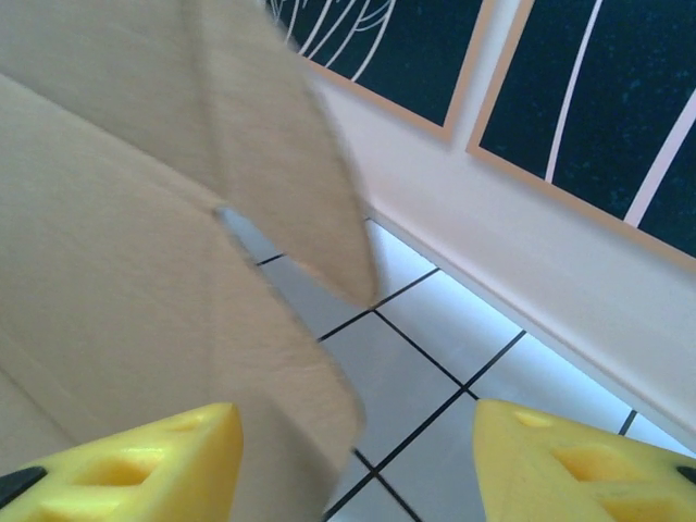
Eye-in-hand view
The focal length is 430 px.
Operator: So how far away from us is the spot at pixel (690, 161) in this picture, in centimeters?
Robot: 29.0 centimeters from the camera.
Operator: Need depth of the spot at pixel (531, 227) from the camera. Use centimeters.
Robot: 38.7 centimeters from the camera.
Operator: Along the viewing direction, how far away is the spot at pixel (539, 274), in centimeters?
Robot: Close to 39.4 centimeters.
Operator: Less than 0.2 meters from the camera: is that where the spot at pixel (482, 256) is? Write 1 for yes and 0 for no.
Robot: 0
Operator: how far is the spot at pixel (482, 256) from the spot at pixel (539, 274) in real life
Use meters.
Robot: Roughly 0.059 meters in a straight line.
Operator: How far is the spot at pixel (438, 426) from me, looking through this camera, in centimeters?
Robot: It's roughly 29.6 centimeters from the lens.
